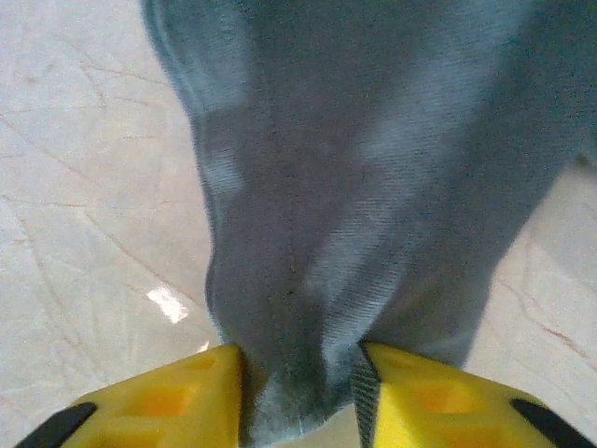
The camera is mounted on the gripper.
1. what is distance of pixel x=267, y=123 to the camera
I need it in metres. Just the number.
0.092
2. Depth estimate for pixel x=380, y=394, please. I need it in metres. Just the number.
0.072
3. Could you tell me how far apart pixel x=539, y=26 and pixel x=561, y=68 really are? I need it in metres. Just the number.
0.011
4. Roughly how far is pixel x=380, y=394 from pixel x=267, y=123 in the actual scene? I need it in metres. Just the number.
0.066
